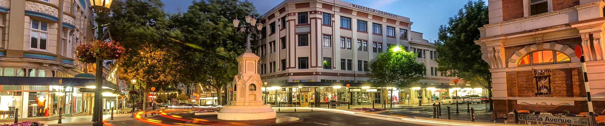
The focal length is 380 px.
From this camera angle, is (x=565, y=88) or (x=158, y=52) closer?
(x=565, y=88)

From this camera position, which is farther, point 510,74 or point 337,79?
point 337,79

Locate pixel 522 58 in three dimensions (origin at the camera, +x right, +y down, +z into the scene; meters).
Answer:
(10.24, -0.20, 17.70)

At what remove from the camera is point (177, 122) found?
817 inches

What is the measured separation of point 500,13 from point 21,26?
26909 millimetres

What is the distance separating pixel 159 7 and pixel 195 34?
408 cm

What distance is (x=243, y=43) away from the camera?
4094 cm

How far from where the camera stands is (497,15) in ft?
61.0

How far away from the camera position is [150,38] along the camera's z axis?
33969 mm

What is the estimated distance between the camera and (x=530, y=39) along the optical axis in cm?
1709

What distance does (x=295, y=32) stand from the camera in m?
44.7

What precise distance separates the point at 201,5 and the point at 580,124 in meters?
33.4

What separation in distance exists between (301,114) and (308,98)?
1804cm

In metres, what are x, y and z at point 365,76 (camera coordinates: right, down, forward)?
(8.09, 1.72, 48.91)

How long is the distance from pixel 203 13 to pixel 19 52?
17.8 meters

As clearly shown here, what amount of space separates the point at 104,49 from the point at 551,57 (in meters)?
17.6

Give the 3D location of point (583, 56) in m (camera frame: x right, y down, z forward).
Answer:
(9.59, -0.22, 12.99)

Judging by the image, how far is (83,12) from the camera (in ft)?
104

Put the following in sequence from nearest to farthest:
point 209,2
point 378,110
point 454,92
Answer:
point 378,110
point 209,2
point 454,92

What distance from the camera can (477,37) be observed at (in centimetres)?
2472

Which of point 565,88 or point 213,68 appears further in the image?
point 213,68

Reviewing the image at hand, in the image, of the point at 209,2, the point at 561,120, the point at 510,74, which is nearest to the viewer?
the point at 561,120

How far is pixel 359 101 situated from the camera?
4847 centimetres
